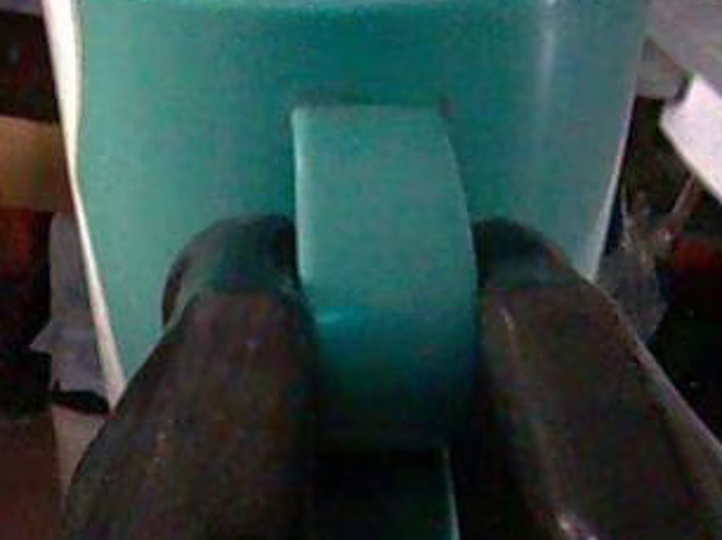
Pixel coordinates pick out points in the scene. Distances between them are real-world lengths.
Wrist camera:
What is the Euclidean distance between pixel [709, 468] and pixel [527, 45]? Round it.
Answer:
5 centimeters
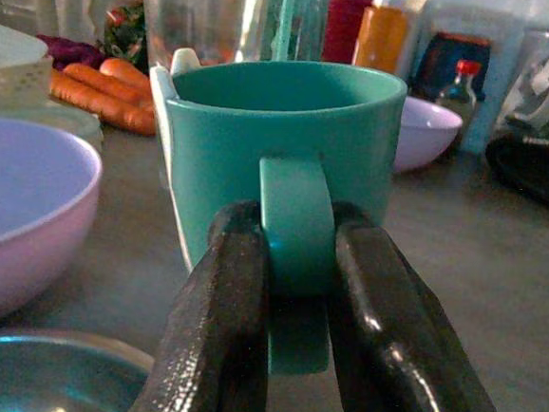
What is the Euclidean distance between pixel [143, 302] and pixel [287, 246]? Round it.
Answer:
16 centimeters
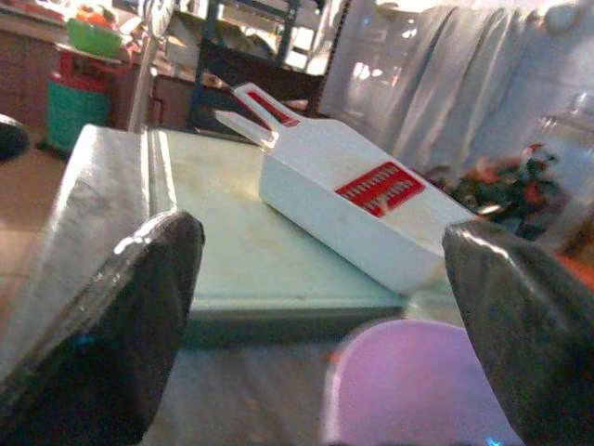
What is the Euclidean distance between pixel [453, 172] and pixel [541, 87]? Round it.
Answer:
22 centimeters
